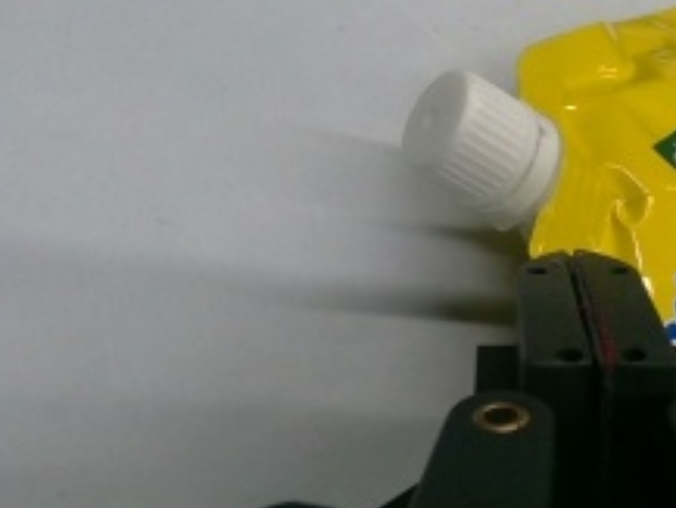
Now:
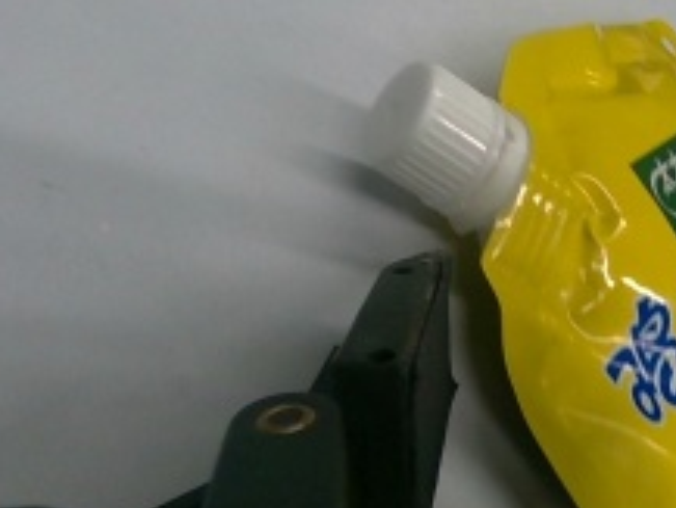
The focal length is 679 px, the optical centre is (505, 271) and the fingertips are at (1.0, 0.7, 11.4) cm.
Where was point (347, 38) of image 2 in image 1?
[387, 76]
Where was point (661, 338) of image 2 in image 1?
out of view
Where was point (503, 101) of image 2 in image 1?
[527, 103]
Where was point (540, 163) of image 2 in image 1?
[569, 157]
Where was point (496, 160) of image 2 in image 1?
[533, 156]
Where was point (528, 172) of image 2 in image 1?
[561, 166]
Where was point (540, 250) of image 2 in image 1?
[578, 239]
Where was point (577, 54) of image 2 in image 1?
[589, 52]
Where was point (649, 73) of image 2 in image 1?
[668, 58]
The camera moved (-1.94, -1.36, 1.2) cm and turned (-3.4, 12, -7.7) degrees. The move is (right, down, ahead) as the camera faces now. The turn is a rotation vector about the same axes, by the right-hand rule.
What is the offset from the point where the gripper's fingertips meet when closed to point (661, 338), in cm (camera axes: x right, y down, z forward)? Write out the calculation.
Match in image 1: out of view, so can't triangulate
Depth by eye ≈ 11.5 cm
Right of the camera = (x − centre x) × depth ÷ focal length = (661 − 505) × 11.5 ÷ 679 = 2.6 cm
Down from the camera = (y − centre y) × depth ÷ focal length = (338 − 271) × 11.5 ÷ 679 = 1.1 cm
Offset = (right, down, depth) − fingertips = (2.6, 1.1, 11.5) − (1.0, 0.7, 11.4) = (1.6, 0.4, 0.1) cm
Between the fingers? yes
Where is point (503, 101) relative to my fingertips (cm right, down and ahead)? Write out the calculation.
Match in image 1: (527, 103)
Lens distortion: small
Without the rotation = (527, 103) rotated by (3.4, -12, 7.7) degrees = (409, 52)
Parallax in x = 409 − 503 = -94 px
Pixels from centre = 409 − 505 = -96 px
Depth = (focal length × move right − pixels from centre × move ahead) ÷ parallax = (679 × (-1.94) − (-96) × 1.2) ÷ (-94) = (-1317.26 − (-115.2)) ÷ (-94) = -1202.06 ÷ (-94) = 12.8 cm
Right of the camera = (x − centre x) × depth ÷ focal length = (503 − 505) × 12.8 ÷ 679 = 0.0 cm
Down from the camera = (y − centre y) × depth ÷ focal length = (101 − 271) × 12.8 ÷ 679 = -3.2 cm
Offset = (right, down, depth) − fingertips = (0.0, -3.2, 12.8) − (1.0, 0.7, 11.4) = (-1.0, -3.9, 1.4) cm
Between the fingers? no
